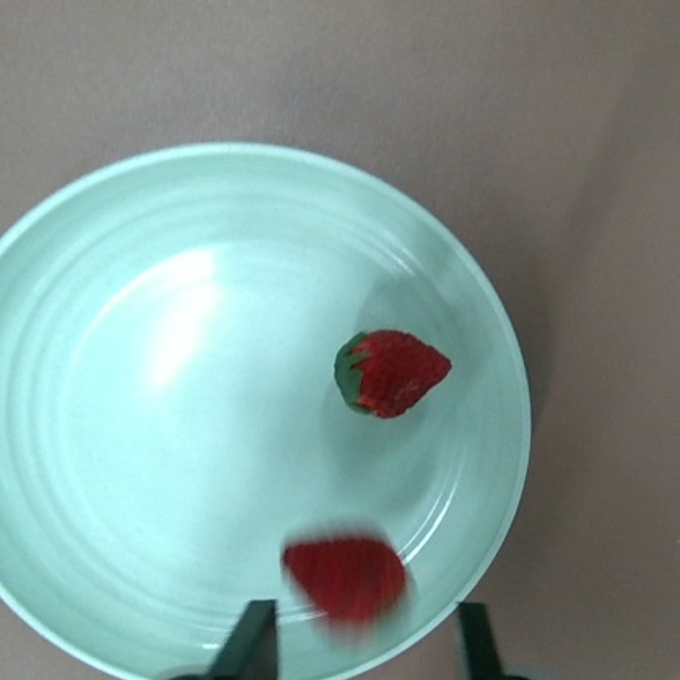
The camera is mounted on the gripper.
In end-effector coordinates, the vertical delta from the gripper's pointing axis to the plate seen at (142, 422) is 48 mm up.
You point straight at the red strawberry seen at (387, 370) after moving 5 mm right and 67 mm up.
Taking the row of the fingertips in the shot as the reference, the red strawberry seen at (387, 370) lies above it.
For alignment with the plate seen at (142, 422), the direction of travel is left.
